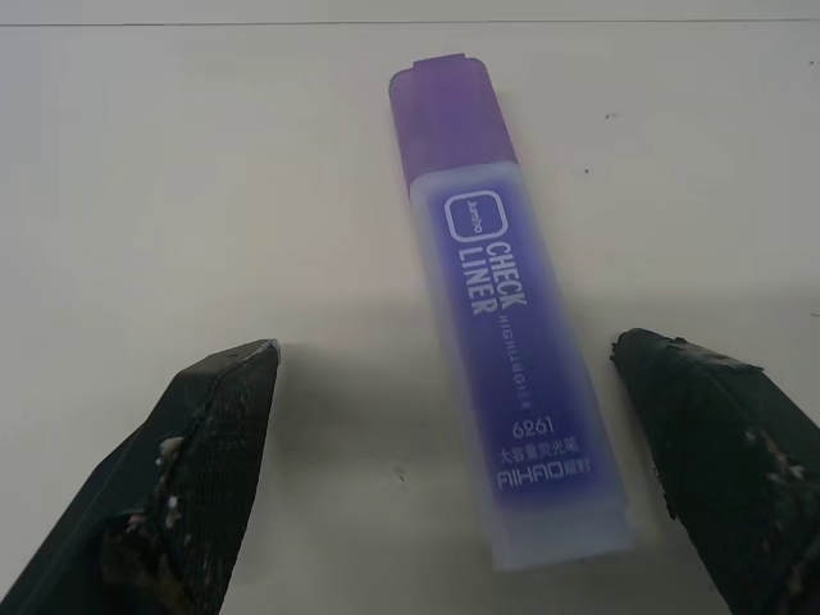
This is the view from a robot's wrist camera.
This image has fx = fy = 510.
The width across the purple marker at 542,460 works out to 2.4 cm.
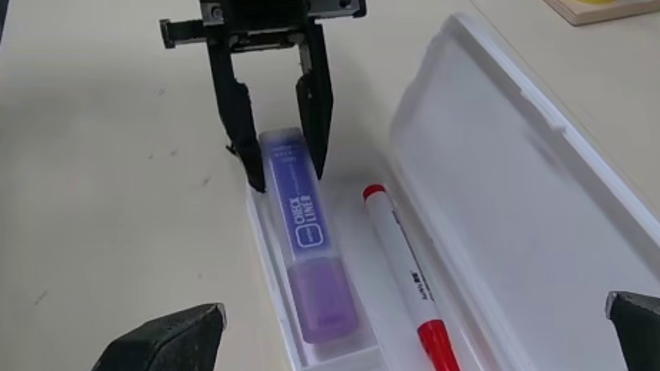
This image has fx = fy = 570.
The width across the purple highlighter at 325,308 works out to 2.4 cm.
